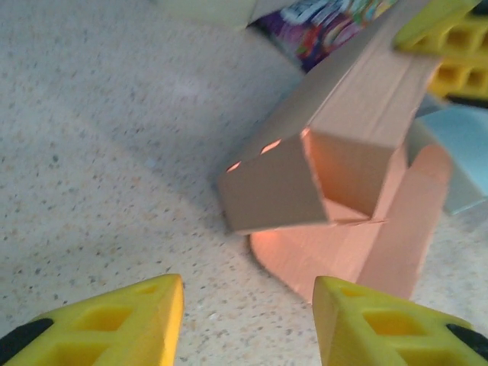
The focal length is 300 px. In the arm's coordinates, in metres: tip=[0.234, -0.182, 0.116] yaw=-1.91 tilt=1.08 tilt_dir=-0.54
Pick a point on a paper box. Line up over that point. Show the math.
Paper box: at (458, 127)
Spot straight below the gripper: (186, 329)
Error right in the picture ≈ 0.267 m
Error up in the picture ≈ 0.209 m
Picture right, in the arm's axes = (cos(yaw), sin(yaw)) = (cos(-1.91), sin(-1.91)) = (-0.333, -0.943)
Picture up, in the arm's axes = (-sin(yaw), cos(yaw)) = (0.943, -0.333)
Move = error right × picture right + error up × picture up = 0.267 × (-0.333, -0.943) + 0.209 × (0.943, -0.333) = (0.108, -0.321) m
Goal = tip + move = (0.234, -0.182) + (0.108, -0.321) = (0.342, -0.503) m
Length of the move = √(0.108² + (-0.321)²) = 0.339 m
Lined up before the move (within 0.02 m)? 0.339 ≥ 0.02, so no
